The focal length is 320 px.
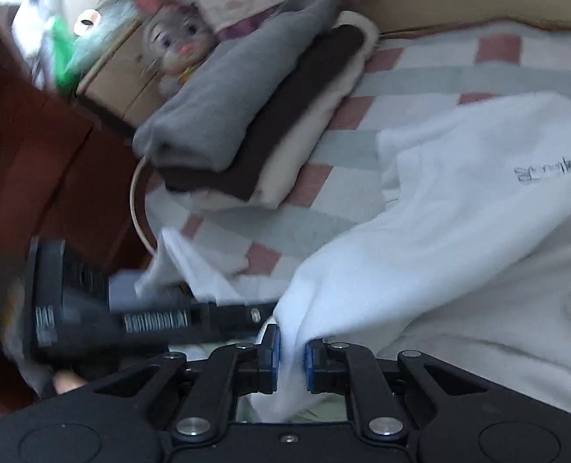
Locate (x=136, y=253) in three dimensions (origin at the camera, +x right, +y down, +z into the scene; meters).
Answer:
(-0.334, 0.044, 0.682)

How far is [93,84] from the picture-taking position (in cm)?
69.1

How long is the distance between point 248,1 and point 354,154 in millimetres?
444

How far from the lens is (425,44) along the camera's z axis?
0.408 meters

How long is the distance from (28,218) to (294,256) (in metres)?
0.538

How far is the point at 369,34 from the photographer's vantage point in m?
0.453

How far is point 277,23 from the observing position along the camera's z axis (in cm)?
36.6

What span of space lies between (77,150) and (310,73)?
1.530 ft

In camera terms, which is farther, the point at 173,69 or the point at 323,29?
the point at 173,69

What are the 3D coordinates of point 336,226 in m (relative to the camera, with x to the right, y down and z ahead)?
(0.055, -0.006, 0.351)

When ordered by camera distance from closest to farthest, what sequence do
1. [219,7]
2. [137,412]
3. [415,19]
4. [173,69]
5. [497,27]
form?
[137,412] → [497,27] → [415,19] → [219,7] → [173,69]

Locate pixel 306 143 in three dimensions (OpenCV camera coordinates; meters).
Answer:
(0.028, -0.118, 0.425)

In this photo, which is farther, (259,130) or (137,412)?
(259,130)

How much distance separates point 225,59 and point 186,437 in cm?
40.2

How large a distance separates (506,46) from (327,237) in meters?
0.349

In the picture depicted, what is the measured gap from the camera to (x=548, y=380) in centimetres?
13.5

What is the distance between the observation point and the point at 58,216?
21.58 inches

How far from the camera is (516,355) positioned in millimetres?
160

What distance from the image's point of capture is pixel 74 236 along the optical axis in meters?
0.580

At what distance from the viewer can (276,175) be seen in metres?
0.403

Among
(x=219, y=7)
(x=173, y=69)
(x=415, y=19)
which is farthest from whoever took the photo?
(x=173, y=69)

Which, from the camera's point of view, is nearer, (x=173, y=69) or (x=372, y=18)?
(x=372, y=18)

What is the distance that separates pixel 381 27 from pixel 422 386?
59.0 cm
